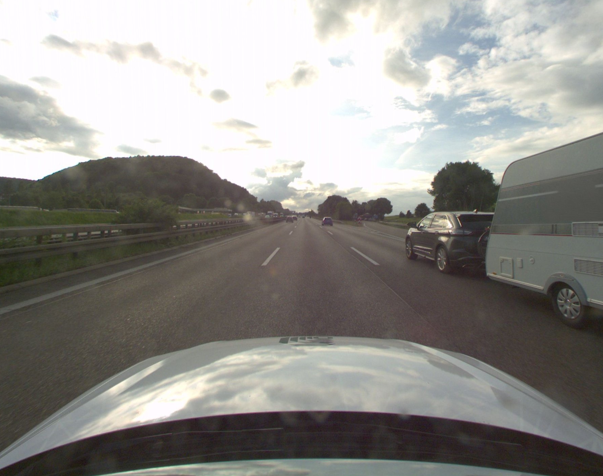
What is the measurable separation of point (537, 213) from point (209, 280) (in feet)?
22.1

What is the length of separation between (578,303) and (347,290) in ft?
11.9

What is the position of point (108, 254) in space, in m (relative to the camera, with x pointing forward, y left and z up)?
(11.12, 6.51, -0.52)

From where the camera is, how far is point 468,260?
7.41m

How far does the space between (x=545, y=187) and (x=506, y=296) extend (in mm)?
2347

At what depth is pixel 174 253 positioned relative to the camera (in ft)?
45.4

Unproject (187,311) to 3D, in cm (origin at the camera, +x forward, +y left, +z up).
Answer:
(552, 188, -118)

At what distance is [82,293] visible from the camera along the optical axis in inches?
270

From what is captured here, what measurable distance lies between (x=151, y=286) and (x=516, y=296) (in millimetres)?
7464

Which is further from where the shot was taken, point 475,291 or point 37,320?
point 475,291

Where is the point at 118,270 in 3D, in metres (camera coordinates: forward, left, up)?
(9.65, 5.32, -0.91)

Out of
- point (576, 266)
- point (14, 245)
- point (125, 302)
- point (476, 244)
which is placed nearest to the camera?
point (576, 266)

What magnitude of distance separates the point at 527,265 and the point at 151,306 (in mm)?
6248

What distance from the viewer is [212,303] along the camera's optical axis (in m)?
5.90

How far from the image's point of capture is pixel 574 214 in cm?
432

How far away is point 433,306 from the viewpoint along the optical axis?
5.61 meters

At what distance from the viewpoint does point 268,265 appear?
10.4 metres

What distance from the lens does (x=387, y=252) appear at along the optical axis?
13570 millimetres

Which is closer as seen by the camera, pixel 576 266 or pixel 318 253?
pixel 576 266

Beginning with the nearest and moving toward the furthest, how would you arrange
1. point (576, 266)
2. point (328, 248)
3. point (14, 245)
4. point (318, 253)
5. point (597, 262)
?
point (597, 262), point (576, 266), point (14, 245), point (318, 253), point (328, 248)

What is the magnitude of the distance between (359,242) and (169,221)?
10.2 m

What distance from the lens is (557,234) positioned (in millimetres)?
4606

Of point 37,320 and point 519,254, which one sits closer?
point 37,320
